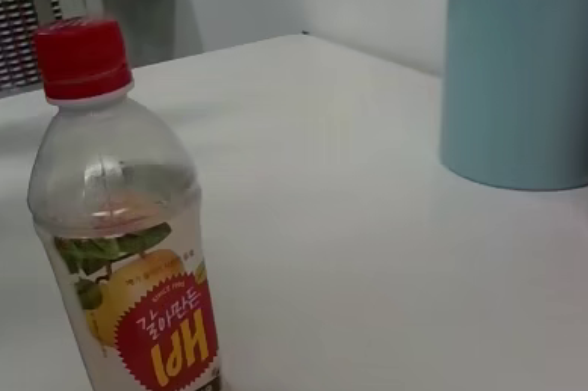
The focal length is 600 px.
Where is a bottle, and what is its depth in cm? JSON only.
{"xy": [117, 209], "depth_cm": 21.2}
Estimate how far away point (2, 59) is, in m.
3.501
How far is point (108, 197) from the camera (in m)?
0.211
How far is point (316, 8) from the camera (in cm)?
102.6
